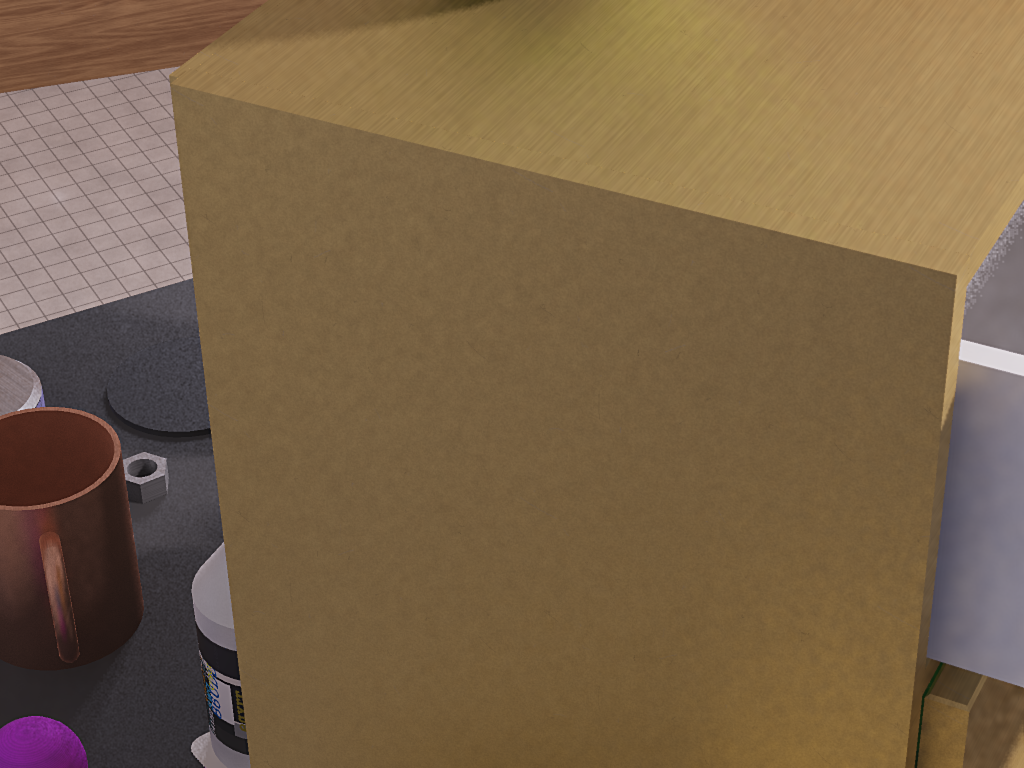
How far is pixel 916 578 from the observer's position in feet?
1.87

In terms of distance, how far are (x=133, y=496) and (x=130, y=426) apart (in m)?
0.07

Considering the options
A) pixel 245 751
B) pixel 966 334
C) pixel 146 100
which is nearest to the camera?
pixel 966 334

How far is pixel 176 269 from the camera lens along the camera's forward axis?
311.0 cm

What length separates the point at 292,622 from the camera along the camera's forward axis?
2.268 feet

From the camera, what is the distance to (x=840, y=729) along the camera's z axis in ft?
2.00

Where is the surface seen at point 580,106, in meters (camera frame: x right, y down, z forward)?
(0.017, -0.069, 0.586)

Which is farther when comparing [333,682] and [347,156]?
[333,682]

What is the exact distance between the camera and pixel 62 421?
1.19 meters

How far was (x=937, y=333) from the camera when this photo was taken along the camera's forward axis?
52.9 cm

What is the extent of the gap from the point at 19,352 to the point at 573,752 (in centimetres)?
81.8

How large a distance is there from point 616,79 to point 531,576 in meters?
0.14

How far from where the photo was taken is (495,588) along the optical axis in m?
0.64

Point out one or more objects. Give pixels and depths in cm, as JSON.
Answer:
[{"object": "nut", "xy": [146, 477], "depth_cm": 128.3}]

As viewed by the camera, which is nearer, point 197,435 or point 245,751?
point 245,751

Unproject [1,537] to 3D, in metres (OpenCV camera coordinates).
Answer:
(-0.246, 0.074, 1.130)

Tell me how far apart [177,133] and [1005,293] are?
0.28m

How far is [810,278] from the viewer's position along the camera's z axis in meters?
0.54
